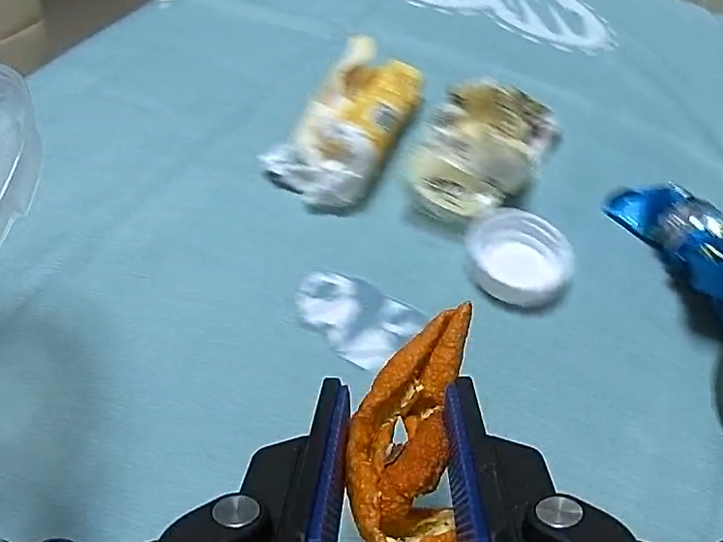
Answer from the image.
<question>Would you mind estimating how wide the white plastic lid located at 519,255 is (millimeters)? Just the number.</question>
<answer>43</answer>
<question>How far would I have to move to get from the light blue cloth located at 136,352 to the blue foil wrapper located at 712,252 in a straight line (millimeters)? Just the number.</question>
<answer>214</answer>
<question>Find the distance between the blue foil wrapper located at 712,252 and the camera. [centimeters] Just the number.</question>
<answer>20.5</answer>
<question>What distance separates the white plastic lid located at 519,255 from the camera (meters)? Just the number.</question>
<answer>0.232</answer>
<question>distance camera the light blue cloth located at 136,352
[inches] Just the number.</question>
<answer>7.6</answer>
